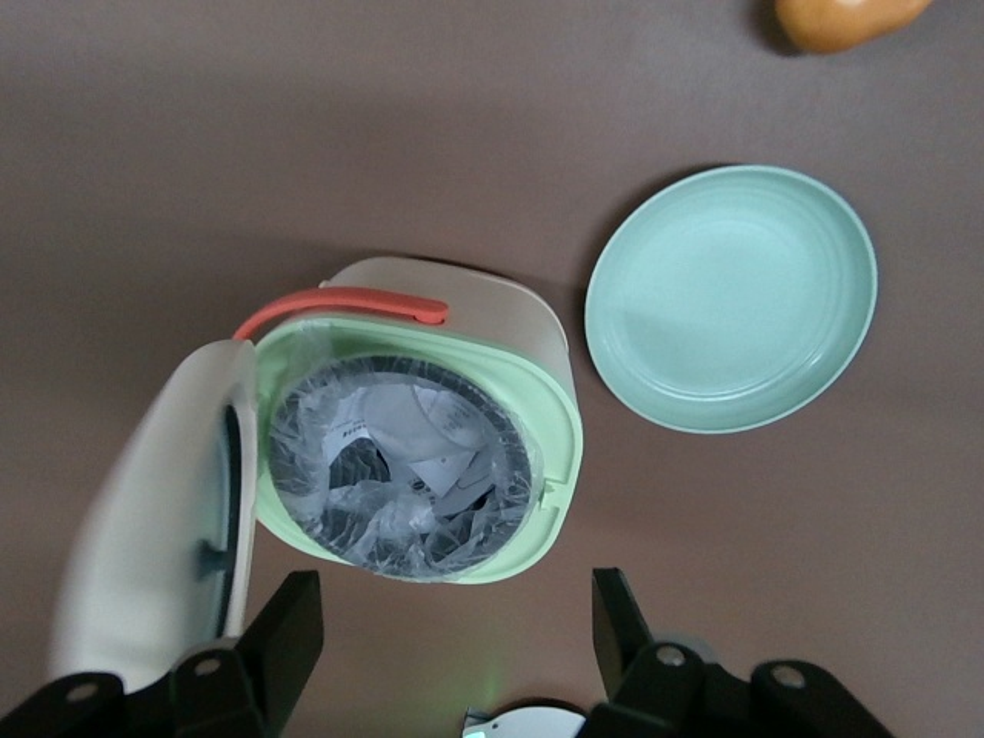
Question: need the TCP aimed at the pale green plate at (732,291), camera frame up or down?
Options: down | up
Answer: up

Question: Looking at this frame, how far are the fingertips from the lid at (159,565)?
Options: 11.3 cm | 18.3 cm | 4.3 cm | 7.0 cm
Answer: 11.3 cm

Question: Depth to the pale green plate at (732,291), please.
Options: 42.8 cm | 21.5 cm
Answer: 42.8 cm

Question: Where is the pale green plate at (732,291) left-right relative to the gripper fingers, and how far?
Options: right: 17.8 cm | left: 17.8 cm
Answer: right: 17.8 cm

